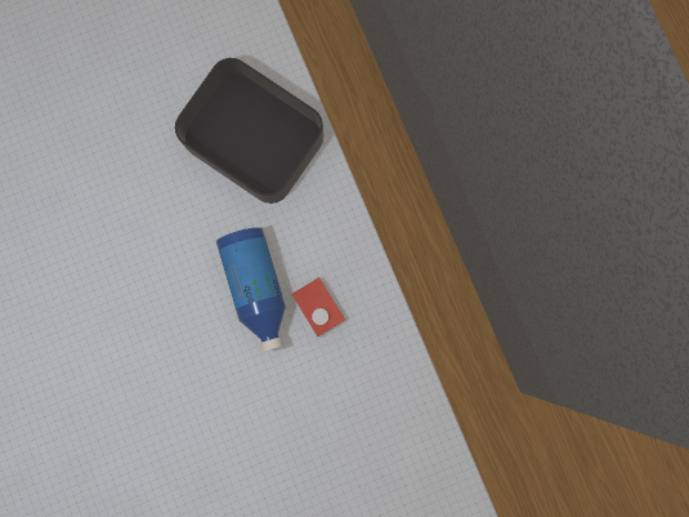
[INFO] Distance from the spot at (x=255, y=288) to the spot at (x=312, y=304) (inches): 4 inches
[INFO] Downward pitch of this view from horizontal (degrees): 83°
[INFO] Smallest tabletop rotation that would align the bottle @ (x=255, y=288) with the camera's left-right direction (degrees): 73°
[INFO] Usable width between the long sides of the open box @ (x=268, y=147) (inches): 6 inches
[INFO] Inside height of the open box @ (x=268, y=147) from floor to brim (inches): 2 inches
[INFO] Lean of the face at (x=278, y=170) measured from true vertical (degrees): 90°
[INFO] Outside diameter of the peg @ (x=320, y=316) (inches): 1 inch
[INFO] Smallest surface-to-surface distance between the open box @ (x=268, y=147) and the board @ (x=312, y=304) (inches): 5 inches
